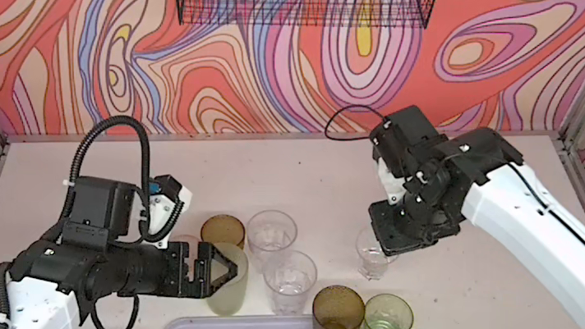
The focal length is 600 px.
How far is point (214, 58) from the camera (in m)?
1.132
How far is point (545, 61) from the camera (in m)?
1.140
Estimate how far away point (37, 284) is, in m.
0.550
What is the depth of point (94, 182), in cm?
63.2
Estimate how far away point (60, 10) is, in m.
1.046
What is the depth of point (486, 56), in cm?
113.6
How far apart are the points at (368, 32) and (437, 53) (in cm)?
14.5
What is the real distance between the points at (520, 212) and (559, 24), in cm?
70.2
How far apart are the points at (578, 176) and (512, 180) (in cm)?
78.8
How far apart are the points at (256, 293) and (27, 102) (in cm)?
61.2
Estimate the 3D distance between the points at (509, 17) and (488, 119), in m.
0.256
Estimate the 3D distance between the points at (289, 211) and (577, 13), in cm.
62.0
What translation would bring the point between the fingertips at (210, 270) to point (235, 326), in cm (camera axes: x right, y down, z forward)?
2.7, 10.8, 15.5
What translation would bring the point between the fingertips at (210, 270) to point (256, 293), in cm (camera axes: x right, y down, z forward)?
6.1, 6.1, 18.8
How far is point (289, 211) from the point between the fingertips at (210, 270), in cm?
24.2
